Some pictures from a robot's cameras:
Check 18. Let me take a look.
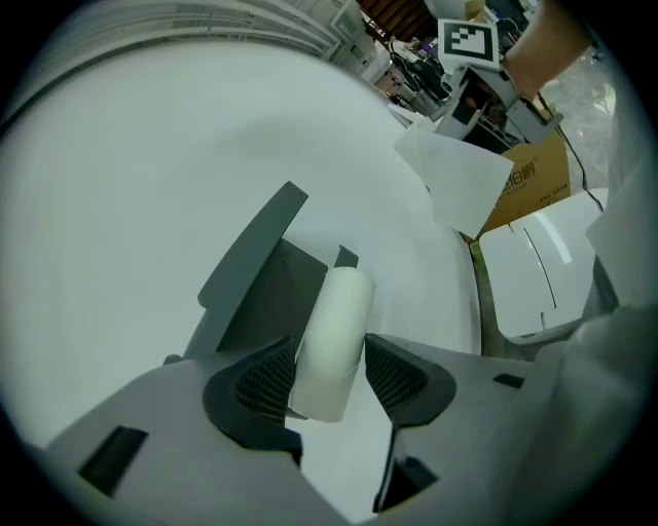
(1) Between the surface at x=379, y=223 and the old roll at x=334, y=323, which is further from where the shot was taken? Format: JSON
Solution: {"answer": "surface at x=379, y=223"}
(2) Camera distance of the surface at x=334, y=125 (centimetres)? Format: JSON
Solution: {"answer_cm": 39.2}
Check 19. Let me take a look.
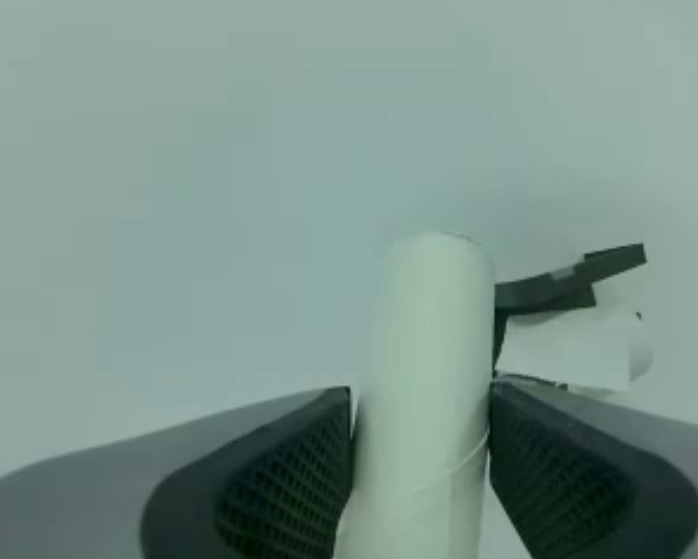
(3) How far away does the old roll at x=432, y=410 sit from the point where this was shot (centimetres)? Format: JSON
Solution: {"answer_cm": 11.3}
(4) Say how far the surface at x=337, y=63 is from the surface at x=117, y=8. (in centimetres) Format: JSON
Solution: {"answer_cm": 29.0}
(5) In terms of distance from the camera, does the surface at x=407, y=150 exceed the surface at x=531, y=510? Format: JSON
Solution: {"answer": true}
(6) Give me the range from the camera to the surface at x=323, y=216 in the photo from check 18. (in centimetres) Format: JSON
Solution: {"answer_cm": 24.7}
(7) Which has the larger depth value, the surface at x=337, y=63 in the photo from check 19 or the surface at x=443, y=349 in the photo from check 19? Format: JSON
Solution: {"answer": "surface at x=337, y=63 in the photo from check 19"}
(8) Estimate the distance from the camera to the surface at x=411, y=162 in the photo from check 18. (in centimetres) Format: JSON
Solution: {"answer_cm": 17.5}
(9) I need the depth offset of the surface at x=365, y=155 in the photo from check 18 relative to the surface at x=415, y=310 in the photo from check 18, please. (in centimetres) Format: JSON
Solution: {"answer_cm": 10.5}
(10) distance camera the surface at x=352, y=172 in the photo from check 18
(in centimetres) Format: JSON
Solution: {"answer_cm": 34.1}
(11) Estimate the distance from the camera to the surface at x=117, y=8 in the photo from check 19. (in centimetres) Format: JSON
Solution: {"answer_cm": 33.5}
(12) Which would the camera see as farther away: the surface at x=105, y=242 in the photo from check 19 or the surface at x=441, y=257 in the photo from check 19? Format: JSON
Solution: {"answer": "surface at x=105, y=242 in the photo from check 19"}
